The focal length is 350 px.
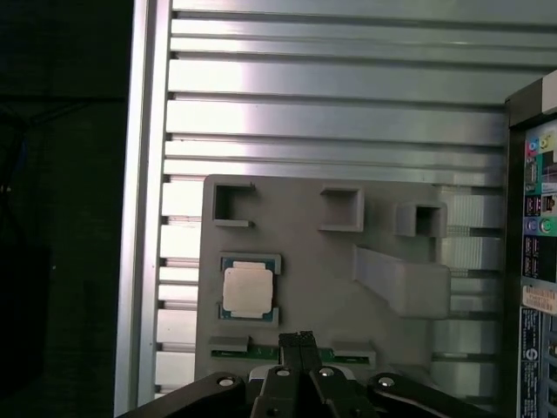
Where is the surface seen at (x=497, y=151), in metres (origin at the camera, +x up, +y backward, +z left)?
(0.059, -0.329, -0.212)

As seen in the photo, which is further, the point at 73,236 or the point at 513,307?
the point at 73,236

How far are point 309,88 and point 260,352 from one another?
9.89 inches

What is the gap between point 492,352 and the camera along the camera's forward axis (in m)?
0.325

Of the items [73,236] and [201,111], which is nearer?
[201,111]

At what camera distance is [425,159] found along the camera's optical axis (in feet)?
1.079

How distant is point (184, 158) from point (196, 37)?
0.118m

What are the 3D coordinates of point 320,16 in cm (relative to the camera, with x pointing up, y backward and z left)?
(19.0, -33.2, -4.3)

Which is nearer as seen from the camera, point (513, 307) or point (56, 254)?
point (513, 307)

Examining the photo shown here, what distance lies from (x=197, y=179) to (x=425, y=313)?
23.2 cm

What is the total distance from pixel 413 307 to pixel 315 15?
0.287 meters

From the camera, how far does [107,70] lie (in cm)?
116.7

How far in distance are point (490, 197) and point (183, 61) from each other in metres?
0.323

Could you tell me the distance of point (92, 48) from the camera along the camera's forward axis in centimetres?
116.8

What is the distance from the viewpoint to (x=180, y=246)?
0.329 metres

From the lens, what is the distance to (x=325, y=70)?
0.331m

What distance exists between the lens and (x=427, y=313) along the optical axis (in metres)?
0.180

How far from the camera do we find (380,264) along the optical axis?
0.758ft

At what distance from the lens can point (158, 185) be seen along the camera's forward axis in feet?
1.080

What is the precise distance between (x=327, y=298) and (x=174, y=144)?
205mm

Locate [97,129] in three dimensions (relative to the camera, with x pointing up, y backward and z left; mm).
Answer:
(285, -1171, 611)
